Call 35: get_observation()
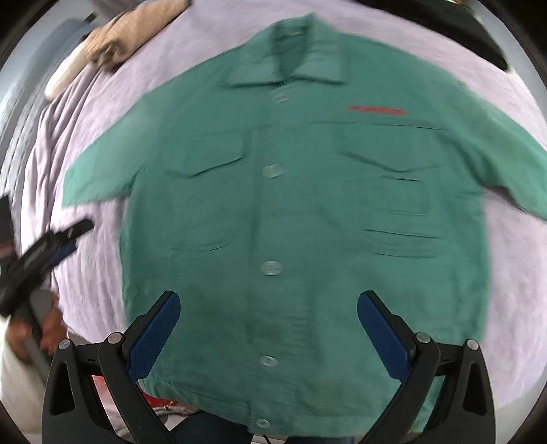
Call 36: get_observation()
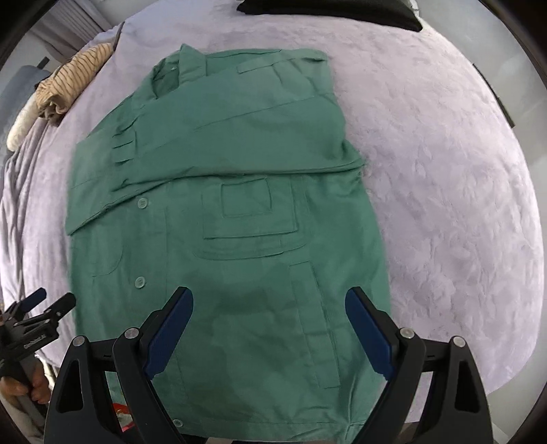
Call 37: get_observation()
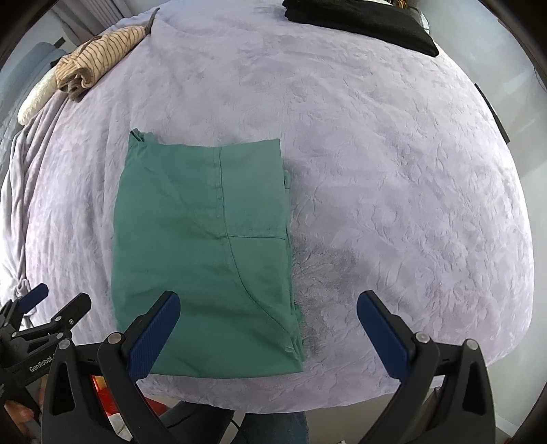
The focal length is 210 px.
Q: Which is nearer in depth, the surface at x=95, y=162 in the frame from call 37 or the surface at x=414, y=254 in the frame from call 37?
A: The surface at x=414, y=254 in the frame from call 37 is closer to the camera.
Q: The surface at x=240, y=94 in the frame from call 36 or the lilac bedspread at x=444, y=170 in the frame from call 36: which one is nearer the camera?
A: Closer: the lilac bedspread at x=444, y=170 in the frame from call 36
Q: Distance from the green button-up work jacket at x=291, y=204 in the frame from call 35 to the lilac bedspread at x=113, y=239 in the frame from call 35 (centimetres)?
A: They're about 33.2 centimetres apart.
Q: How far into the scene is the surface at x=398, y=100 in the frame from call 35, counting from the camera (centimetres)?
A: Its depth is about 18.8 centimetres.
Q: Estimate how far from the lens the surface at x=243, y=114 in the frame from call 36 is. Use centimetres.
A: I'd estimate 23.1 centimetres.
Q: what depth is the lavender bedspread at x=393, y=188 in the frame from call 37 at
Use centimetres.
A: It's roughly 24.3 centimetres from the lens.
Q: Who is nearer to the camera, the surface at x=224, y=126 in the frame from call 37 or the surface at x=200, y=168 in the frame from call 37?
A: The surface at x=200, y=168 in the frame from call 37 is nearer the lens.
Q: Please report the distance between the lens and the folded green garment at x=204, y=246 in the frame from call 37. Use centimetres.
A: Roughly 22.2 centimetres from the viewpoint.
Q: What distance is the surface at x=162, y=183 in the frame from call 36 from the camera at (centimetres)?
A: 24.6 centimetres or so.
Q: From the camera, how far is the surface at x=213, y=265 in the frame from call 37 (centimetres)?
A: Approximately 21.8 centimetres.
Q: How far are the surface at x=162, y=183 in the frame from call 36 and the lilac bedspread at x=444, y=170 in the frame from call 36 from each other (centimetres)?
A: They're about 35.4 centimetres apart.
